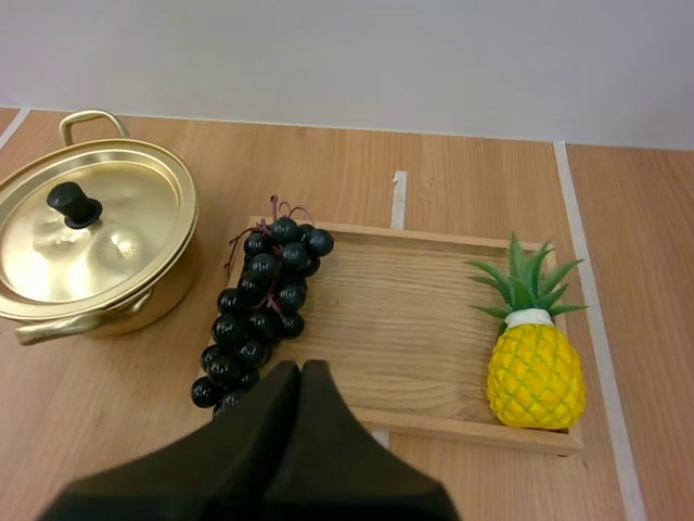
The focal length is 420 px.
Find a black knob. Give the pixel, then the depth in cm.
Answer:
[74, 202], 29.0 cm

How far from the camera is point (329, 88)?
1.390 feet

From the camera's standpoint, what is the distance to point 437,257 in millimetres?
362

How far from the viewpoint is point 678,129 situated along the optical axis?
414 millimetres

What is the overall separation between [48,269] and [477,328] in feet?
1.033

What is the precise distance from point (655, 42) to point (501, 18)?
13.0 centimetres

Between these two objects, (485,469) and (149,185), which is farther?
(149,185)

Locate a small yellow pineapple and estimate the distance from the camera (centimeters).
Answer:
(532, 353), 25.8 centimeters

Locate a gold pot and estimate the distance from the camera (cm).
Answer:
(91,244), 29.9 cm

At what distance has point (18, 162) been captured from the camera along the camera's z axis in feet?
1.486

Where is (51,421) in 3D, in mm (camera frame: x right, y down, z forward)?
(-220, 116, 308)

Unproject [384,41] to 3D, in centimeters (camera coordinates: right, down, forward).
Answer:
(3.0, -19.8, 37.4)

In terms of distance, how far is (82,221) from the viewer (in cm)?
30.5

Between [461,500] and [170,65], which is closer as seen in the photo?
[461,500]

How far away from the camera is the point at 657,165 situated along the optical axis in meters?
0.422

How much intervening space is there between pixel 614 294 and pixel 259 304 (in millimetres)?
288

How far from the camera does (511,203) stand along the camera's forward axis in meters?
0.403

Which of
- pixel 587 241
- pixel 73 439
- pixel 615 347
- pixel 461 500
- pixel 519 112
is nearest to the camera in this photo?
pixel 461 500

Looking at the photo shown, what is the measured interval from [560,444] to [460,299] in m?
0.123

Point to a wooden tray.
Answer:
[413, 338]

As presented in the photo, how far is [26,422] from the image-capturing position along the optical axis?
1.011 feet
